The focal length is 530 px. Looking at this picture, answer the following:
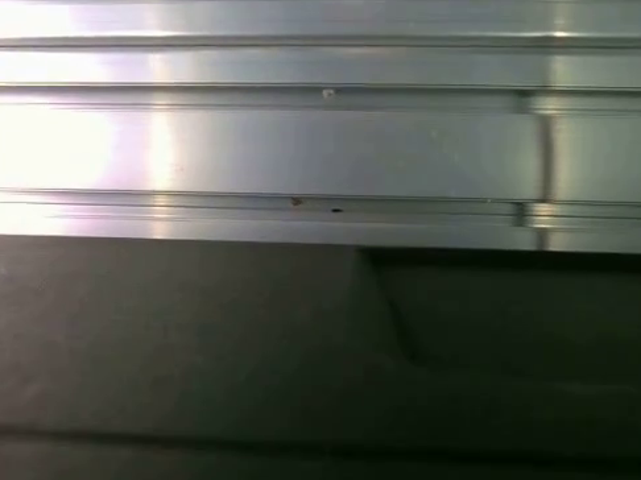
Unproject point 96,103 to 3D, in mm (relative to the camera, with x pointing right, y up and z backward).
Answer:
(-91, 55, -210)

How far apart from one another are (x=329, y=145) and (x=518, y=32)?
0.080 m

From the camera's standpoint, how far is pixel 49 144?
217mm

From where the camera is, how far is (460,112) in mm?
202

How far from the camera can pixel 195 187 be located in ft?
0.712

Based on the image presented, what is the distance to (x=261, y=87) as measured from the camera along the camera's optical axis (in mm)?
202

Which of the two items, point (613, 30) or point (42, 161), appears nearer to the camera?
point (613, 30)

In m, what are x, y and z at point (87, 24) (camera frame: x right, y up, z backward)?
(-0.087, 0.081, -0.192)

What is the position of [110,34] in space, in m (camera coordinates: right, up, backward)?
(-0.079, 0.077, -0.193)

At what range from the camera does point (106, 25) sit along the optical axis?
0.630ft

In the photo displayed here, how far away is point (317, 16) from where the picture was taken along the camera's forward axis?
0.610ft

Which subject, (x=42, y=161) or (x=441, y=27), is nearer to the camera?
(x=441, y=27)

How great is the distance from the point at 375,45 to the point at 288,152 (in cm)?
5.3

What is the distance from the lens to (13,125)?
21.4 centimetres

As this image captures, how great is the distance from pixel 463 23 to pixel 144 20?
0.116 metres

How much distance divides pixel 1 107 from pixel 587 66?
228 mm

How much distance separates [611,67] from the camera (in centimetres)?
18.4

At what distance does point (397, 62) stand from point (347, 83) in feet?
0.064

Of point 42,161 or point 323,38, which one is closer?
point 323,38

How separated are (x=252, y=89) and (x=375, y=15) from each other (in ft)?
0.177

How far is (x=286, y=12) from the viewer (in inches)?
7.35
